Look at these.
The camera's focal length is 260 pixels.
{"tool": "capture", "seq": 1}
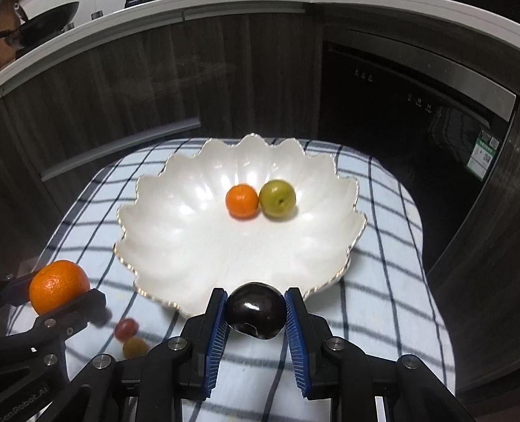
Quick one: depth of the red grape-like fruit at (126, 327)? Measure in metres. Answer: The camera is 0.223 meters from the red grape-like fruit at (126, 327).
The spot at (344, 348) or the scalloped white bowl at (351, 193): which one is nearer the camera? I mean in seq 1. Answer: Looks like the spot at (344, 348).
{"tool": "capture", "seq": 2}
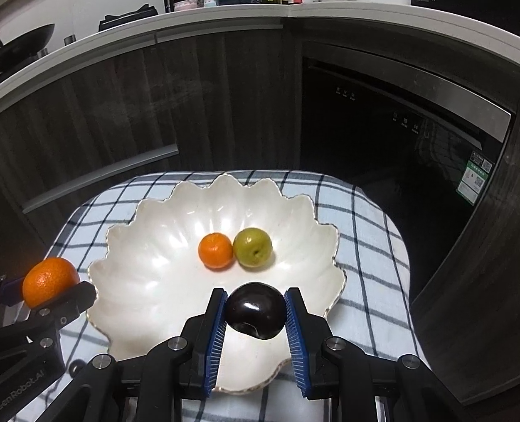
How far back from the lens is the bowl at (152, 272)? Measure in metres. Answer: Estimated at 0.307 meters.
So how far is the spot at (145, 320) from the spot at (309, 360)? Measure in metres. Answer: I get 0.252 meters.
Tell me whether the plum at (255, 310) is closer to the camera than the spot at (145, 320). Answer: yes
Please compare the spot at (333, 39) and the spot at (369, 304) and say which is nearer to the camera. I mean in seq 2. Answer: It looks like the spot at (369, 304) is nearer.
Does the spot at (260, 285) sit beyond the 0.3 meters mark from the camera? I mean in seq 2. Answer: no
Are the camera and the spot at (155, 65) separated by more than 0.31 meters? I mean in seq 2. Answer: yes
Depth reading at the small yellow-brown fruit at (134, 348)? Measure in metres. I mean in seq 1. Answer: 0.200 meters, roughly.
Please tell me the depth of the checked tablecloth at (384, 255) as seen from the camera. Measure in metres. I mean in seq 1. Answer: I'd estimate 0.285 meters.
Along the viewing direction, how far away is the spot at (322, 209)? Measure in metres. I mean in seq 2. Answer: Estimated at 0.388 meters.
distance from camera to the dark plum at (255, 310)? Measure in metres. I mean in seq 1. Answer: Roughly 0.104 meters.
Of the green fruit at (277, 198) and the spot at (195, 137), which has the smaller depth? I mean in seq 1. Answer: Closer: the green fruit at (277, 198)
